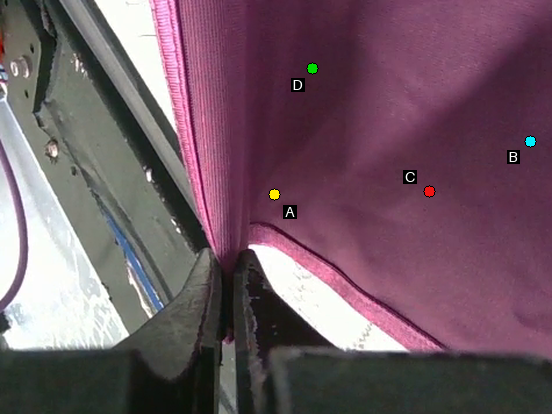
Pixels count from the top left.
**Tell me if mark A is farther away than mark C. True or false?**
true

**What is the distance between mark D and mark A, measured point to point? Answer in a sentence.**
The distance is about 4.4 centimeters.

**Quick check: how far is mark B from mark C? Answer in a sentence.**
I'd say 2.9 centimeters.

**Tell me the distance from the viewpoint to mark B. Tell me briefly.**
11.7 centimeters from the camera.

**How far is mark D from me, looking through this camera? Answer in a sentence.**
It's 14.3 centimeters away.

